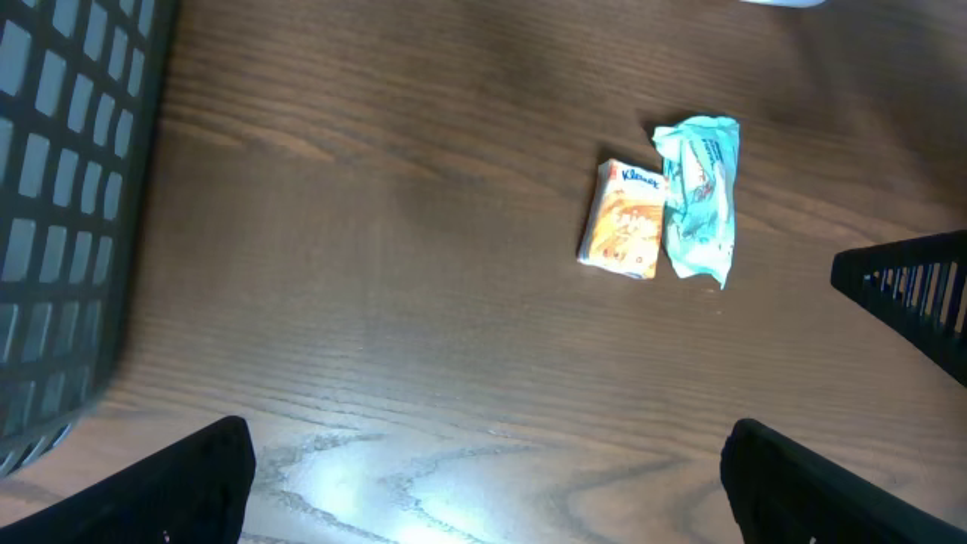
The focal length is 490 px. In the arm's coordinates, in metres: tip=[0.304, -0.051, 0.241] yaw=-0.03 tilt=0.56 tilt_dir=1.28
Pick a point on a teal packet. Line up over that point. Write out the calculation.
Teal packet: pixel (697, 144)
Going straight down, the gripper lands at: (427, 350)
Gap right in the picture ≈ 0.180 m
Gap up in the picture ≈ 0.144 m
Picture right, in the arm's axes = (cos(yaw), sin(yaw)) = (cos(-0.03), sin(-0.03)) = (1.000, -0.030)
Picture up, in the arm's axes = (-sin(yaw), cos(yaw)) = (0.030, 1.000)
Move = gap right * picture right + gap up * picture up = 0.180 * (1.000, -0.030) + 0.144 * (0.030, 1.000) = (0.184, 0.139) m
Goal = tip + move = (0.304, -0.051) + (0.184, 0.139) = (0.488, 0.088) m
Length of the move = sqrt(0.184^2 + 0.139^2) = 0.231 m
Already lined up (within 0.02 m)? 0.231 >= 0.02, so no
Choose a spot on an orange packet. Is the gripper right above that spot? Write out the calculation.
Orange packet: pixel (623, 233)
Going straight down, the gripper lands at: (427, 350)
Gap right in the picture ≈ 0.128 m
Gap up in the picture ≈ 0.082 m
Picture right, in the arm's axes = (cos(yaw), sin(yaw)) = (cos(-0.03), sin(-0.03)) = (1.000, -0.030)
Picture up, in the arm's axes = (-sin(yaw), cos(yaw)) = (0.030, 1.000)
Move = gap right * picture right + gap up * picture up = 0.128 * (1.000, -0.030) + 0.082 * (0.030, 1.000) = (0.130, 0.078) m
Goal = tip + move = (0.304, -0.051) + (0.130, 0.078) = (0.434, 0.027) m
Length of the move = sqrt(0.130^2 + 0.078^2) = 0.152 m
Lined up (within 0.02 m)? 0.152 >= 0.02, so no
